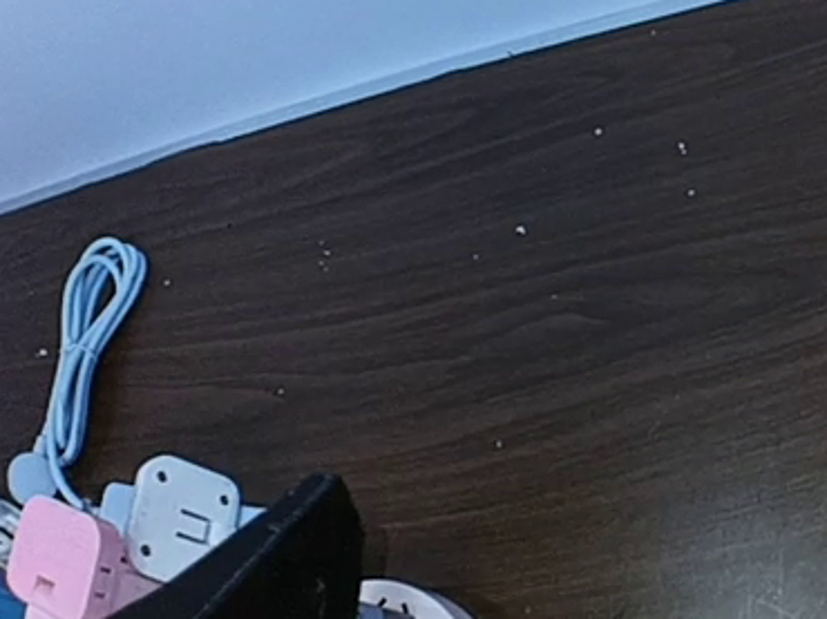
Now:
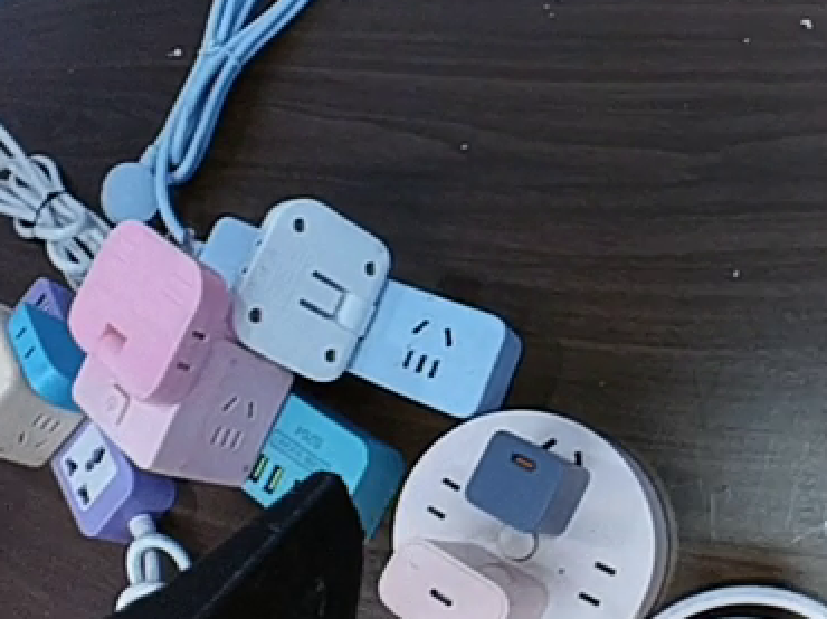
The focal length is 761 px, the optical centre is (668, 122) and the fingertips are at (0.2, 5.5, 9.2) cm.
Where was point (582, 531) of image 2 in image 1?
out of view
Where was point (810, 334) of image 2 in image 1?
[563, 477]
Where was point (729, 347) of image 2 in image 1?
[507, 501]
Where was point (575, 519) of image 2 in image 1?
out of view
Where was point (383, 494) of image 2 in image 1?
out of view
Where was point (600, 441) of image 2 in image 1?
[418, 593]
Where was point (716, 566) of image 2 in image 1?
out of view
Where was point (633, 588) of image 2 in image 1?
out of view
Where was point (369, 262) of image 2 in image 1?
[223, 495]
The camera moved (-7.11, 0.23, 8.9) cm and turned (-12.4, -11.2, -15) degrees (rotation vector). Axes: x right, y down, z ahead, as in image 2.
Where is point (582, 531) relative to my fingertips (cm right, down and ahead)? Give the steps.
In image 1: out of view, so can't triangulate
Estimated depth ≈ 24.0 cm
Right of the camera ≈ -3.0 cm
Down from the camera ≈ 14.4 cm
Offset = (right, down, depth) - fingertips = (-3.0, 14.4, 24.0) - (0.2, 5.5, 9.2) = (-3.2, 8.9, 14.8) cm
Would closing now pinch that exact spot? no
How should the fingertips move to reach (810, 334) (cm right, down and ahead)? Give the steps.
In image 1: (563, 477)
Lens distortion: too large to triangulate
Estimated depth ≈ 29.6 cm
Right of the camera ≈ 5.7 cm
Down from the camera ≈ 8.6 cm
Offset = (right, down, depth) - fingertips = (5.7, 8.6, 29.6) - (0.2, 5.5, 9.2) = (5.5, 3.1, 20.4) cm
Would closing now pinch that exact spot? no
